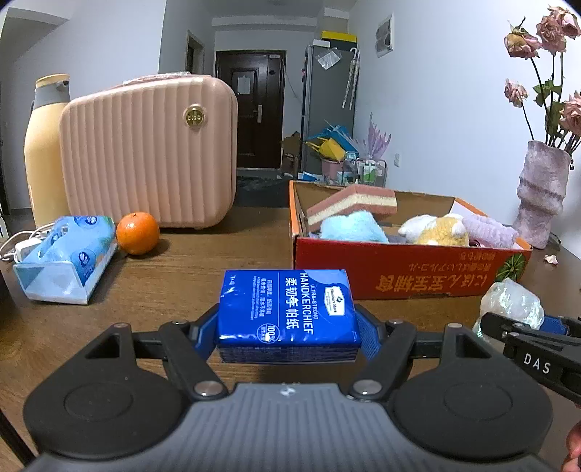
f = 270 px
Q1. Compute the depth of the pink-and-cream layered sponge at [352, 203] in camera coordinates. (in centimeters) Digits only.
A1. 28.4

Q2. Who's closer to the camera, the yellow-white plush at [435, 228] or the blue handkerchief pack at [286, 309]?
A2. blue handkerchief pack

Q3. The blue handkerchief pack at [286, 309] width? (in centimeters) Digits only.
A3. 6.9

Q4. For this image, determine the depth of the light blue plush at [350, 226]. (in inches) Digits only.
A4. 10.5

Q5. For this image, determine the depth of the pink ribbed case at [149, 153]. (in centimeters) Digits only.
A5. 34.0

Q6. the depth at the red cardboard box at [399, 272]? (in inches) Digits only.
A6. 10.3

